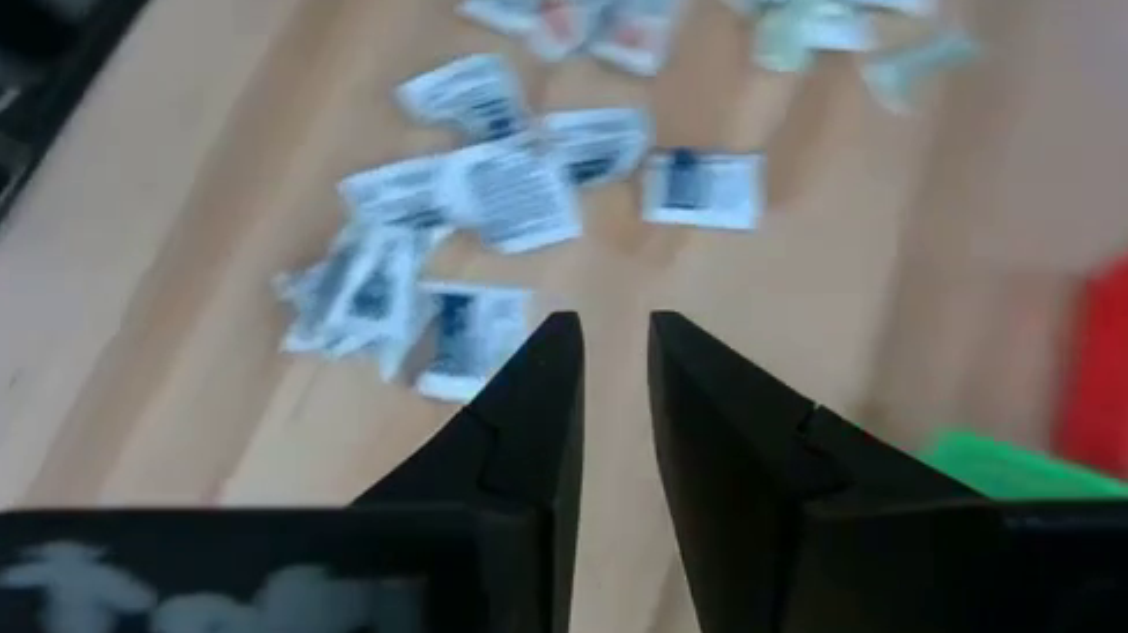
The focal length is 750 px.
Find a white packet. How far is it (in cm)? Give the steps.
Position in the image: (699, 185)
Edge pixels: (642, 185), (762, 194)
Apparent size = sqrt((762 - 642)**2 + (194 - 185)**2) = 120 px
Real size ~ 5.6 cm
Distance from the camera = focal length * real size / apparent size = 750 * 5.6 / 120 = 35.0 cm
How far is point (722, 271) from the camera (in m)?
0.340
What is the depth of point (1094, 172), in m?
0.370
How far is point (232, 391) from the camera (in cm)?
30.9
